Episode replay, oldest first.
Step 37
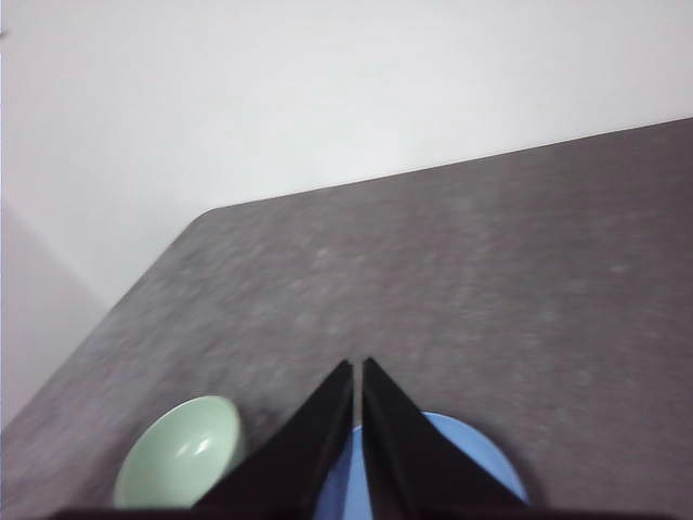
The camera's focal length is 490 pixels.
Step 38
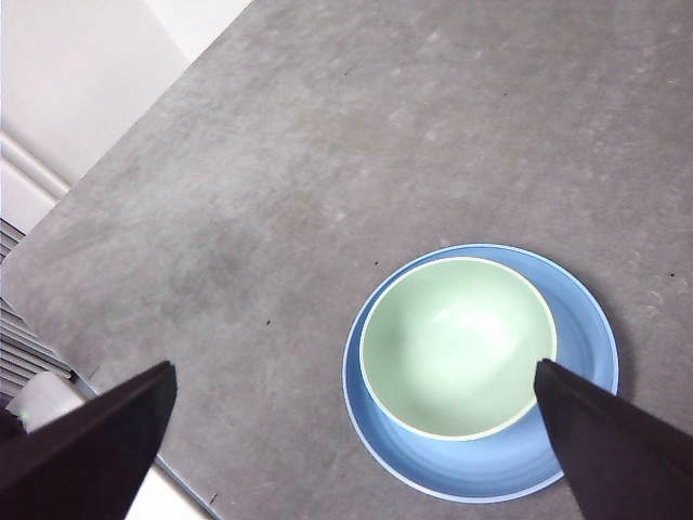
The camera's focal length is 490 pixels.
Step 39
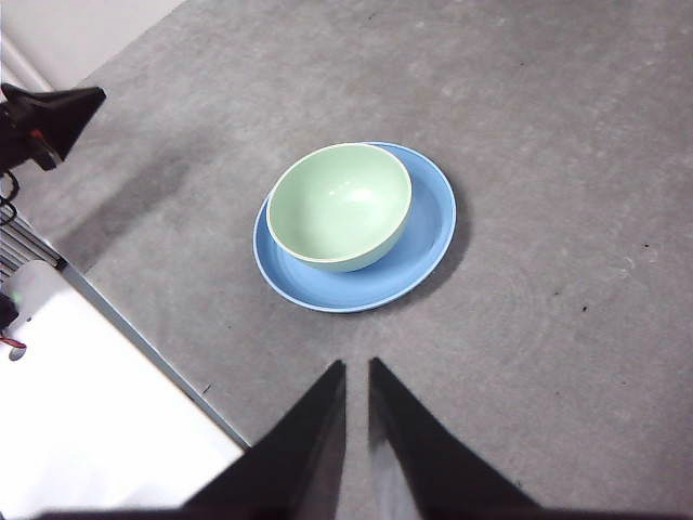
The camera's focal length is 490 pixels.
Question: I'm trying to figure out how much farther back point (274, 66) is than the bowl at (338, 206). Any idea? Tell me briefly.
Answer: About 16.8 cm further away.

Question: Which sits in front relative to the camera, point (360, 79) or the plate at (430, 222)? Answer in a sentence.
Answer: The plate at (430, 222) is closest.

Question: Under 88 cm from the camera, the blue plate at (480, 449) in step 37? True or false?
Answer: True

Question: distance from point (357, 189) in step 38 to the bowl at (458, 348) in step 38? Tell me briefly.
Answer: Looks like 21.9 cm.

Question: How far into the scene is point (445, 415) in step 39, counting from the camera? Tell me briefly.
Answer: Somewhere near 37.6 cm.

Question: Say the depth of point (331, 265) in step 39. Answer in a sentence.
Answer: Its depth is about 41.5 cm.

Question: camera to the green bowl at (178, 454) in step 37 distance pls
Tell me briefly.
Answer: Around 54.1 cm.

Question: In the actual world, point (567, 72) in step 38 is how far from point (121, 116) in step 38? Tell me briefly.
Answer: approx 122.1 cm

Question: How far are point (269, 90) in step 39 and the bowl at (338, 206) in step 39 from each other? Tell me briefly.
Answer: 23.8 cm

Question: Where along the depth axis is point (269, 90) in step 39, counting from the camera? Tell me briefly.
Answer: Depth: 63.4 cm.

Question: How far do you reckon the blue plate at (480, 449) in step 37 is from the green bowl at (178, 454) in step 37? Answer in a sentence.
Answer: The distance is about 33.6 cm.

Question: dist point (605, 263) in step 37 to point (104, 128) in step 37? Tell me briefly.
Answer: Roughly 92.8 cm in a straight line.

